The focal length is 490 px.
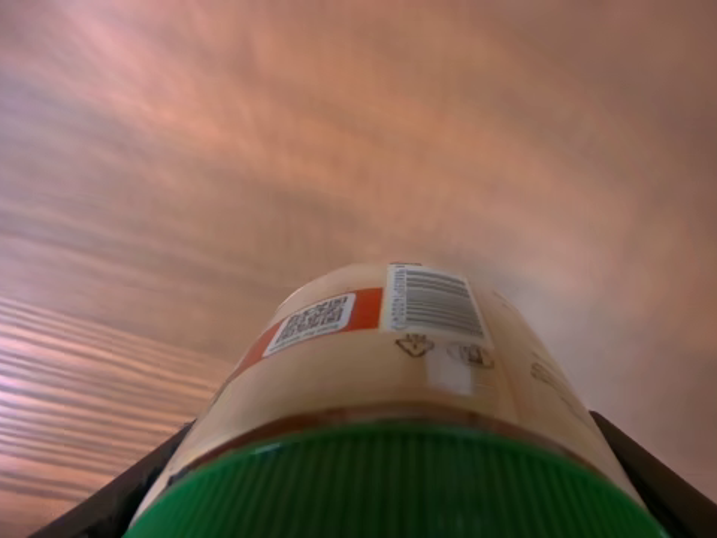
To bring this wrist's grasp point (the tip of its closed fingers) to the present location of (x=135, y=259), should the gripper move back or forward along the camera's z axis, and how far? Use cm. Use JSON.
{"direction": "forward", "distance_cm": 22.0}

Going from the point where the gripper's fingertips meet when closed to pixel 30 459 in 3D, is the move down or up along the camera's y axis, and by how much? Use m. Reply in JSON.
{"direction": "down", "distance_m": 0.084}

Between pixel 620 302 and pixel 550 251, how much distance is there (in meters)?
0.093

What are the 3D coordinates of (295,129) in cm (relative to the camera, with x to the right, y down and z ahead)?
(-4.2, -9.3, 32.9)

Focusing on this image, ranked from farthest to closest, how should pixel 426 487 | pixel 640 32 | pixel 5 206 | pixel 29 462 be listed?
1. pixel 640 32
2. pixel 29 462
3. pixel 5 206
4. pixel 426 487

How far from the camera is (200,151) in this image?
0.316 meters

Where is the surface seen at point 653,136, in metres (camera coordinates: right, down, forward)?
(0.261, -0.117, 0.405)

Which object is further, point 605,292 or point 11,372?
point 605,292

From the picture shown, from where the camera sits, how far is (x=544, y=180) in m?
0.382

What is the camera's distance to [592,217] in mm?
399

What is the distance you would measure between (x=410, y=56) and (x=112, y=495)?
0.337 meters

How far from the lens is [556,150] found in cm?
38.2

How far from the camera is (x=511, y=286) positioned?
387 mm

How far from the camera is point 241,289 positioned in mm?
334

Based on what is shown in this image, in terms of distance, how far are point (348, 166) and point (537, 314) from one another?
0.654 ft

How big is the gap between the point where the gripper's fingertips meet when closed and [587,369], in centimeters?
38.5

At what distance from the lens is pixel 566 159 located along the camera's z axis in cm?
38.6

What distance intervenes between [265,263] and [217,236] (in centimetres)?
3.5

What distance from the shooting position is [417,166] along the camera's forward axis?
354mm

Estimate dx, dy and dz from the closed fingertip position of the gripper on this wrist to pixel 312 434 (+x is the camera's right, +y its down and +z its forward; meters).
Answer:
(-0.012, -0.016, -0.041)

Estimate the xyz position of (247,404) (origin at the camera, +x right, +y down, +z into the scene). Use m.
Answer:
(-0.014, 0.018, 0.064)

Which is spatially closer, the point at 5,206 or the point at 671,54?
the point at 5,206

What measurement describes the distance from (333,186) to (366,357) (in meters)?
0.285

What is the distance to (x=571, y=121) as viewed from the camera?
382 millimetres

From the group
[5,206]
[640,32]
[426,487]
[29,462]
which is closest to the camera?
[426,487]

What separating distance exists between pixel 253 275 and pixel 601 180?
296 millimetres

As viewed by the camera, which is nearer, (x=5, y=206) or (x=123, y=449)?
(x=5, y=206)
